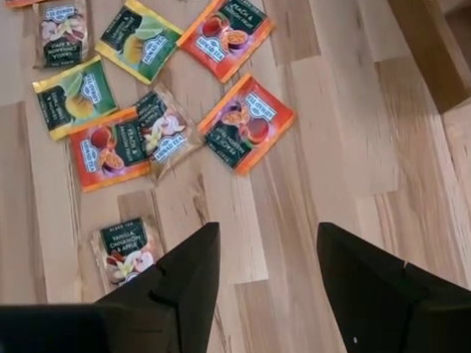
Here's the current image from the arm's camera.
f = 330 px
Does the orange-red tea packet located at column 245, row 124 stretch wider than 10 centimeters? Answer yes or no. no
